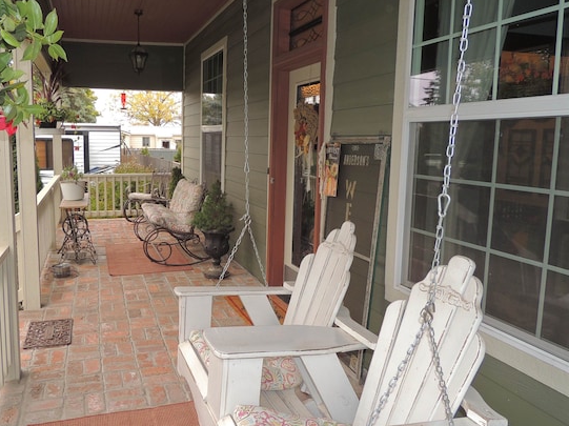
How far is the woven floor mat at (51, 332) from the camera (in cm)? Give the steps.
Opposite edges: (25, 336), (72, 332)
Physical size: about 34.6 cm
Apparent size = sqrt((72 - 25)^2 + (336 - 332)^2) = 47 px
Focal length: about 490 px
Distance from the camera = focal length * physical size / apparent size = 490 * 34.6 / 47 = 360.7 cm
